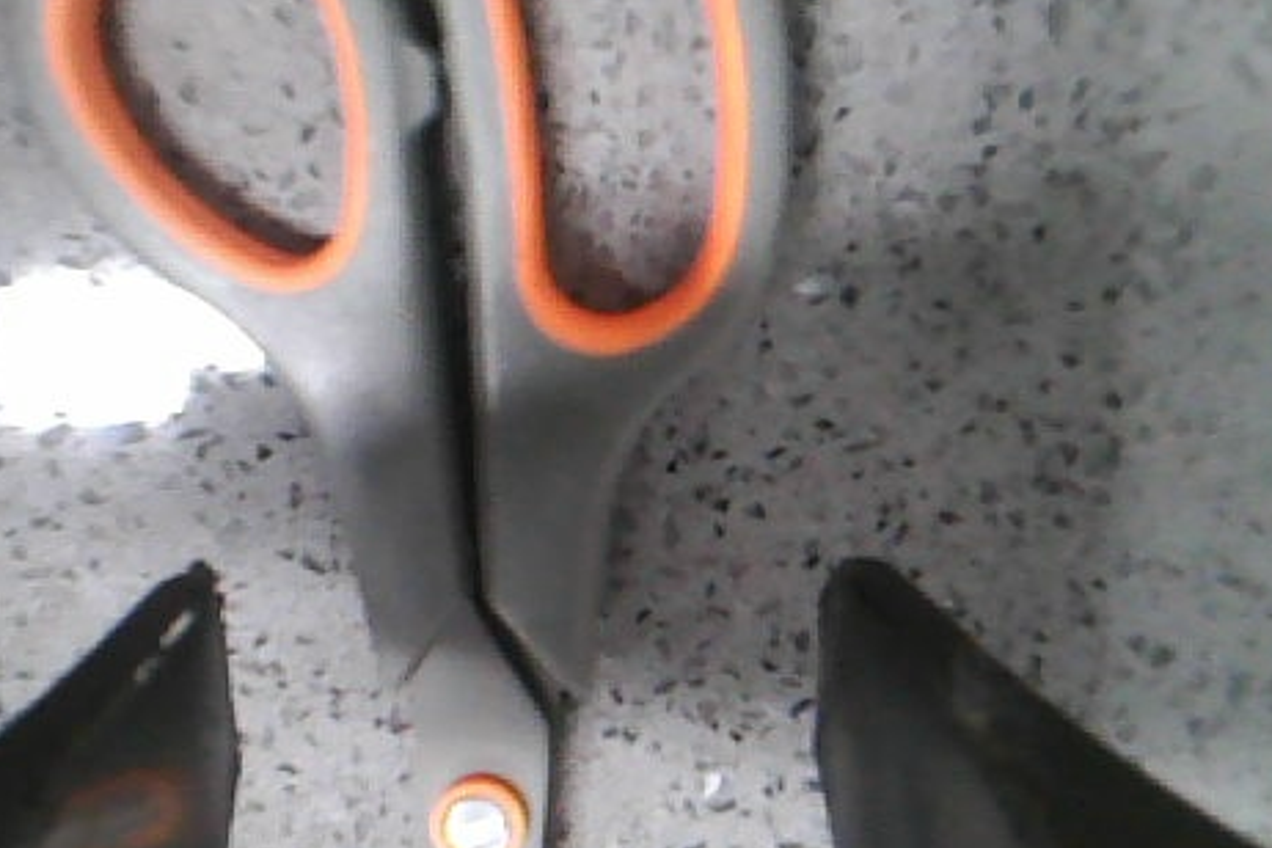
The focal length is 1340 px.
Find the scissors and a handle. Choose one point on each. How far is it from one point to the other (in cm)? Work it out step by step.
Scissors: at (472, 499), depth ~ 14.6 cm
Handle: at (571, 375), depth ~ 14.0 cm
Difference in the image plane ~ 1.7 cm
Depth difference = 14.6 - 14.0 = 0.6 cm
Total distance = sqrt(difference in the image plane**2 + depth difference**2) = sqrt(1.7**2 + 0.6**2) = 1.8 cm
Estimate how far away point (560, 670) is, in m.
0.147
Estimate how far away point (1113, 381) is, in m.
0.148
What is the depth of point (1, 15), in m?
0.149
